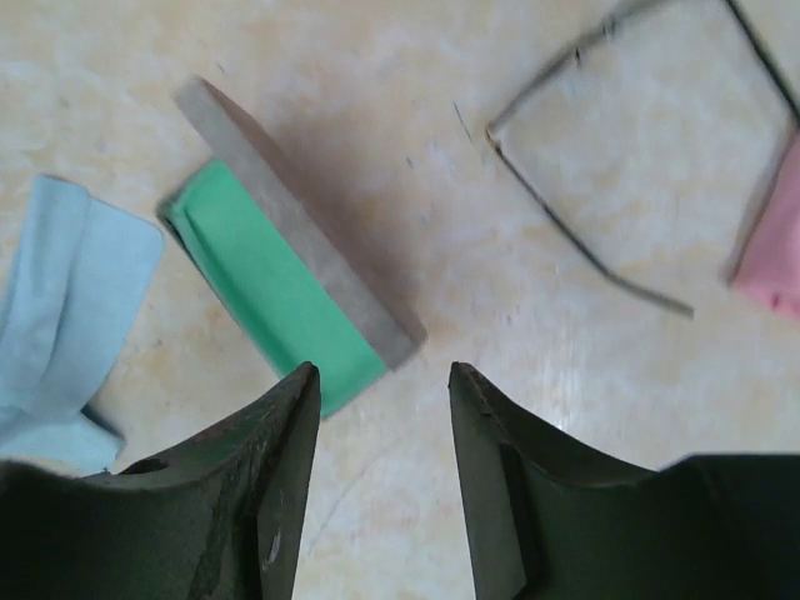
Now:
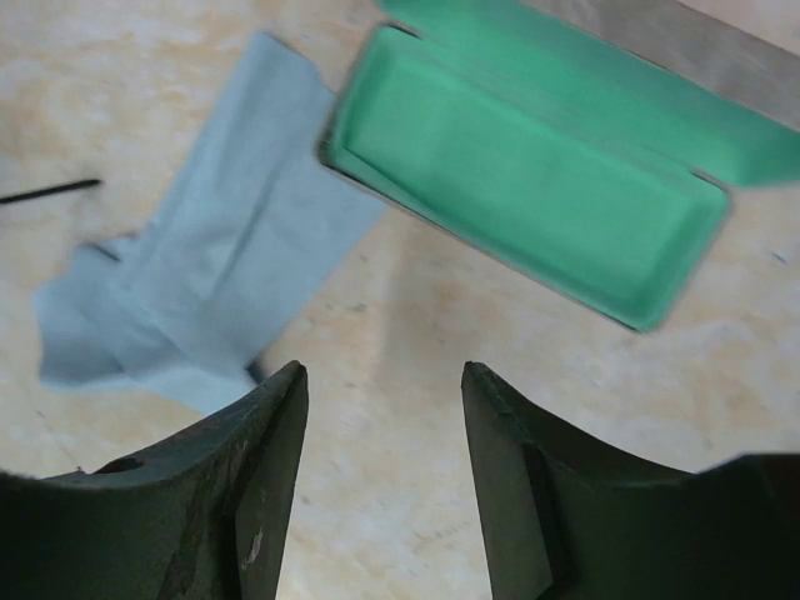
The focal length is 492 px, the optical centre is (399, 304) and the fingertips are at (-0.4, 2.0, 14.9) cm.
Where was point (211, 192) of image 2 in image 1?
[31, 293]
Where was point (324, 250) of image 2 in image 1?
[122, 309]
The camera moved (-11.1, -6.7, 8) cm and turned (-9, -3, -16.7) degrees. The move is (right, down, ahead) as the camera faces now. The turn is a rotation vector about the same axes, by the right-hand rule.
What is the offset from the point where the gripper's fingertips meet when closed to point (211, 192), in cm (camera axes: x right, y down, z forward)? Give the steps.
In image 1: (31, 293)
Lens distortion: small
Without the rotation = (31, 293) rotated by (9, 3, 16.7) degrees = (88, 116)
Disparity in x = 88 − 211 = -123 px
Pixels from centre = 88 − 399 = -311 px
Depth = (focal length × move right − pixels from centre × move ahead) ÷ disparity = (492 × (-11.1) − (-311) × 8) ÷ (-123) = (-5461.2 − (-2488)) ÷ (-123) = -2973.2 ÷ (-123) = 24.2 cm
Right of the camera = (x − centre x) × depth ÷ focal length = (211 − 399) × 24.2 ÷ 492 = -9.2 cm
Down from the camera = (y − centre y) × depth ÷ focal length = (192 − 304) × 24.2 ÷ 492 = -5.5 cm
Offset = (right, down, depth) − fingertips = (-9.2, -5.5, 24.2) − (-0.4, 2.0, 14.9) = (-8.8, -7.5, 9.3) cm
Between the fingers? no
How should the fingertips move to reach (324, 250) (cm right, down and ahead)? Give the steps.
In image 1: (122, 309)
Lens distortion: small
Without the rotation = (122, 309) rotated by (9, 3, 16.7) degrees = (170, 157)
Disparity in x = 170 − 324 = -154 px
Pixels from centre = 170 − 399 = -229 px
Depth = (focal length × move right − pixels from centre × move ahead) ÷ disparity = (492 × (-11.1) − (-229) × 8) ÷ (-154) = (-5461.2 − (-1832)) ÷ (-154) = -3629.2 ÷ (-154) = 23.6 cm
Right of the camera = (x − centre x) × depth ÷ focal length = (324 − 399) × 23.6 ÷ 492 = -3.6 cm
Down from the camera = (y − centre y) × depth ÷ focal length = (250 − 304) × 23.6 ÷ 492 = -2.6 cm
Offset = (right, down, depth) − fingertips = (-3.6, -2.6, 23.6) − (-0.4, 2.0, 14.9) = (-3.2, -4.6, 8.7) cm
Between the fingers? no
